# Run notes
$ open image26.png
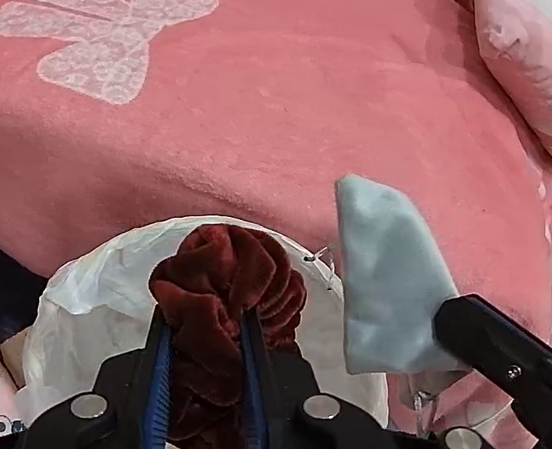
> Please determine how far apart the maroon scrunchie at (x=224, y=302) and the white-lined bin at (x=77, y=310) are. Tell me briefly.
Just about 0.209 m.
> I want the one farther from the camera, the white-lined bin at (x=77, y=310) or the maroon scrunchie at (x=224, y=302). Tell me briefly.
The white-lined bin.
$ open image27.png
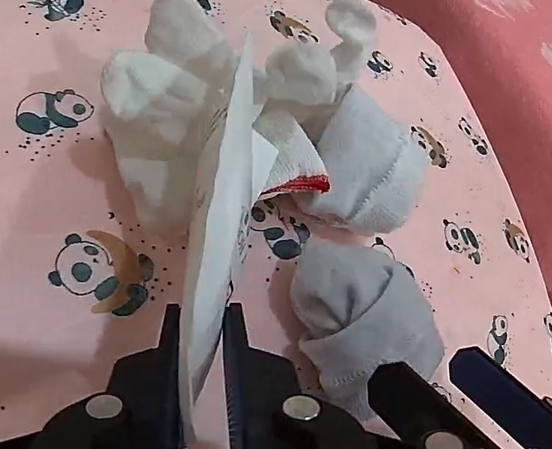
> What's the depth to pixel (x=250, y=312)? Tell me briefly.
The depth is 0.173 m.
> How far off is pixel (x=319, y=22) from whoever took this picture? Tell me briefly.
0.293 m from the camera.
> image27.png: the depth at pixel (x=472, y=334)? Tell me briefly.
Estimated at 0.238 m.
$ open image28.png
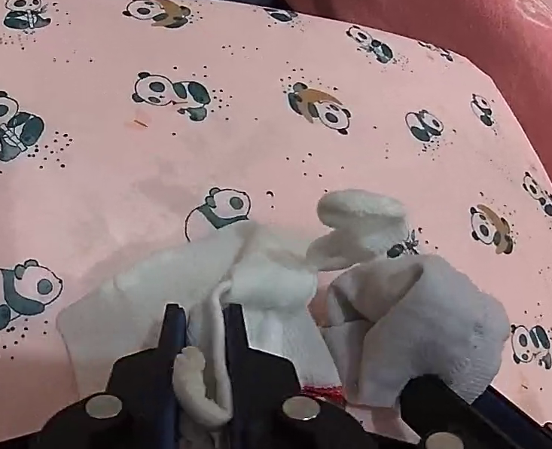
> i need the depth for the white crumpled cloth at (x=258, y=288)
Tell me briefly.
Roughly 0.126 m from the viewpoint.
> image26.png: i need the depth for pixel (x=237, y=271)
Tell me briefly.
Its depth is about 0.113 m.
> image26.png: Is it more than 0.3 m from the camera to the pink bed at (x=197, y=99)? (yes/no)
Yes.
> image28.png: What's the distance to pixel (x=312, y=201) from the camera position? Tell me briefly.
0.194 m, roughly.
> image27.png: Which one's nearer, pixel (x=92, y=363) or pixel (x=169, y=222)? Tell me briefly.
Pixel (x=92, y=363) sits closer.
